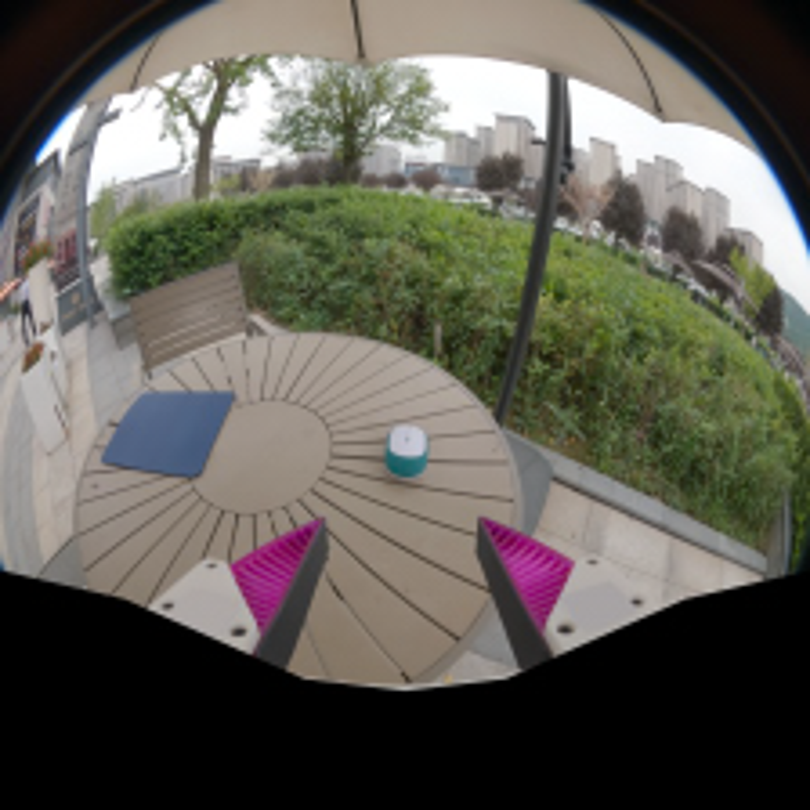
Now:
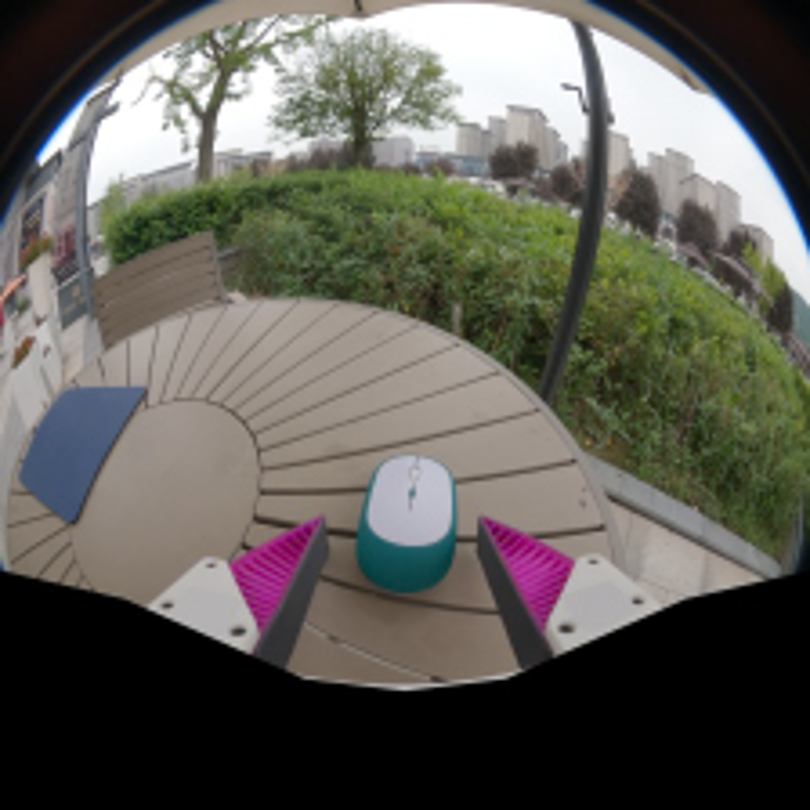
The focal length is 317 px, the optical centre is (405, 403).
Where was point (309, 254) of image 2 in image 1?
[306, 276]
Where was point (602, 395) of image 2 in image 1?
[564, 401]
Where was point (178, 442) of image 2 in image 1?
[275, 424]
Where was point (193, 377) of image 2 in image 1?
[269, 386]
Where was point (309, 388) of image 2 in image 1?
[348, 394]
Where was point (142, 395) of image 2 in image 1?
[232, 398]
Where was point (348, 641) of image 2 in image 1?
[384, 502]
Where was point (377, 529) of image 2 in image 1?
[396, 450]
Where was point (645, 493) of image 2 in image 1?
[605, 484]
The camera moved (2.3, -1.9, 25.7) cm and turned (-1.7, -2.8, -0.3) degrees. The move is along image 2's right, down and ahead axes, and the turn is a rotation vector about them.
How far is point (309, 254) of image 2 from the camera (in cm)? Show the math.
Same point in image 1: (306, 276)
Lens distortion: too large to triangulate
Estimated depth ≈ 201.6 cm
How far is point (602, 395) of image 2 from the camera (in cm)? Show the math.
Same point in image 1: (564, 401)
Lens distortion: too large to triangulate
Estimated depth ≈ 120.5 cm
